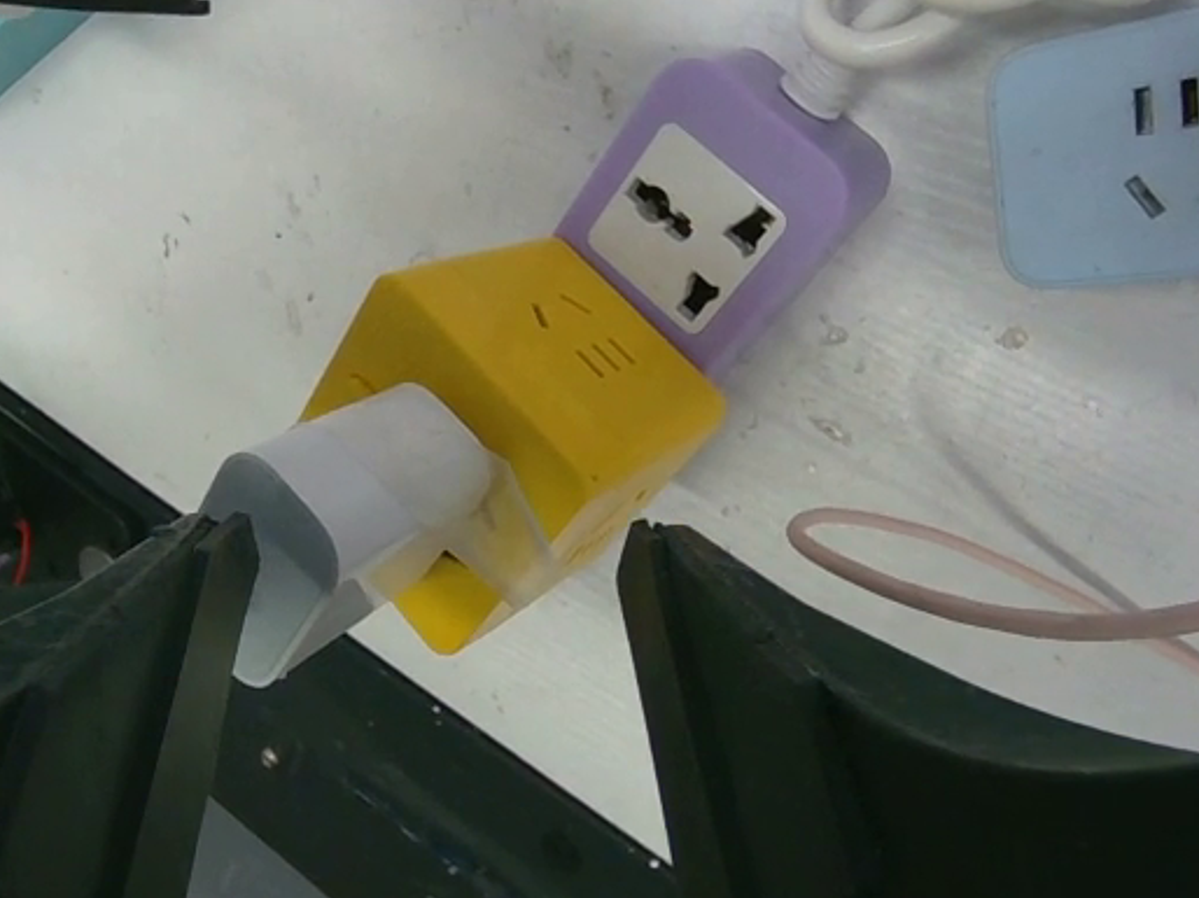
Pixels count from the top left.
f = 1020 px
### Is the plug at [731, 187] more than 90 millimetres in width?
no

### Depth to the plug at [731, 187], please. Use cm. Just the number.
21

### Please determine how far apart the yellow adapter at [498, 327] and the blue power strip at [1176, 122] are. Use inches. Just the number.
5

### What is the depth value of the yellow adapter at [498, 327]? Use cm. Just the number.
19

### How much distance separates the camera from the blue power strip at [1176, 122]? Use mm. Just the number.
164

